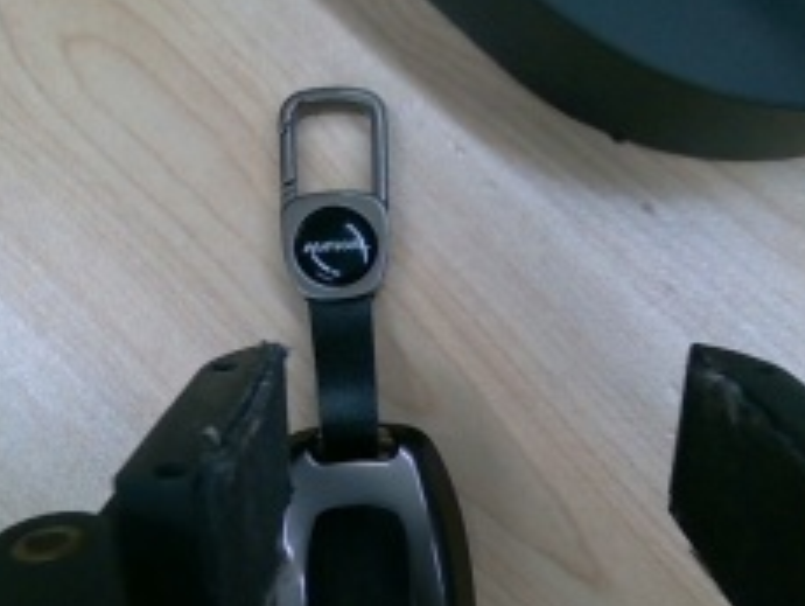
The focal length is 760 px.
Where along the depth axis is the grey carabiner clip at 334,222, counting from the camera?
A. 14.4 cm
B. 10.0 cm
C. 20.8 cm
A. 14.4 cm
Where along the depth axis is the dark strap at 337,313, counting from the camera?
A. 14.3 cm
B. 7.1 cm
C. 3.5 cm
A. 14.3 cm
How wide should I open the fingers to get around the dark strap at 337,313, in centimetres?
1.0 cm.
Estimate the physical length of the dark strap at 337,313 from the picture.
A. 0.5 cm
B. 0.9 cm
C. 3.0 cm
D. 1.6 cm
C. 3.0 cm
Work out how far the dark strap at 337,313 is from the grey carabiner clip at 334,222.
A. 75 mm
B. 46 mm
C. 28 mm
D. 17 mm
D. 17 mm
